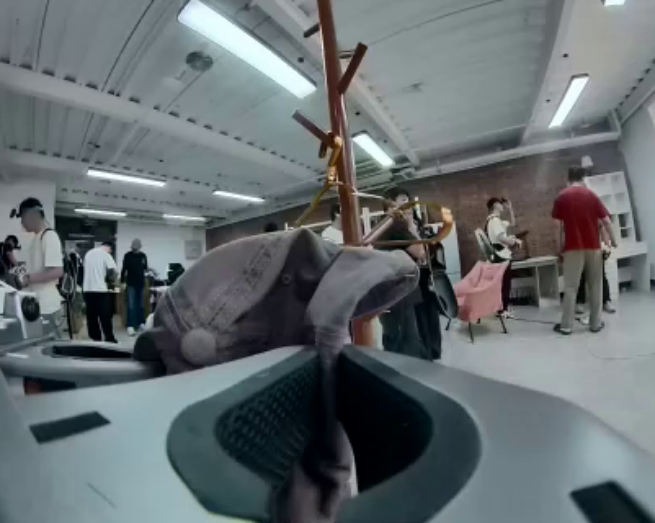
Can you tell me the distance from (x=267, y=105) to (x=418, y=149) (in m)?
2.74

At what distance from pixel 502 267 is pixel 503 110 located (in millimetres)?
2177

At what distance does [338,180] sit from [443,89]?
2.93 m

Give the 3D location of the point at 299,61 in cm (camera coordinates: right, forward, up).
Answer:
(-27.4, 181.9, 182.9)

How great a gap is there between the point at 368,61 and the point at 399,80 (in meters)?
0.49

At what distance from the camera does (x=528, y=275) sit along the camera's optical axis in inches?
128.35

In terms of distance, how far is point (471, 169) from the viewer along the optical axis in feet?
12.51

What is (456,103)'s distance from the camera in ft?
8.26

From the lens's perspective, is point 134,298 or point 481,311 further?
point 134,298

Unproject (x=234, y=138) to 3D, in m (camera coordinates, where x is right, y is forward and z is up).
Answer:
(-1.377, 3.178, 1.759)

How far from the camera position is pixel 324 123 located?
3.02m

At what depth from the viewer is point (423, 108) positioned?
2.68 meters

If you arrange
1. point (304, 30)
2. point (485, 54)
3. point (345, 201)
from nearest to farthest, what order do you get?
point (345, 201) → point (304, 30) → point (485, 54)

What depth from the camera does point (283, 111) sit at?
2.65 meters

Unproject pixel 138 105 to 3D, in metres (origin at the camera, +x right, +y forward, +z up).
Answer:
(-2.179, 2.045, 1.675)

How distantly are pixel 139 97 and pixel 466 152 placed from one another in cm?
499.8

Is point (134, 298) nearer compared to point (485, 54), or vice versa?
point (485, 54)

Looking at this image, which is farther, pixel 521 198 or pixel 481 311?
pixel 521 198

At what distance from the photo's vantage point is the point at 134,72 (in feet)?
5.15

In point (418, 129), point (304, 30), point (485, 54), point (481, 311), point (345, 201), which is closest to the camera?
point (345, 201)

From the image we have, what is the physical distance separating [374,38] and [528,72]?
1.87 m

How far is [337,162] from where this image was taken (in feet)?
1.26

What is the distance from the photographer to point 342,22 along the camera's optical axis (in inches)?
54.91
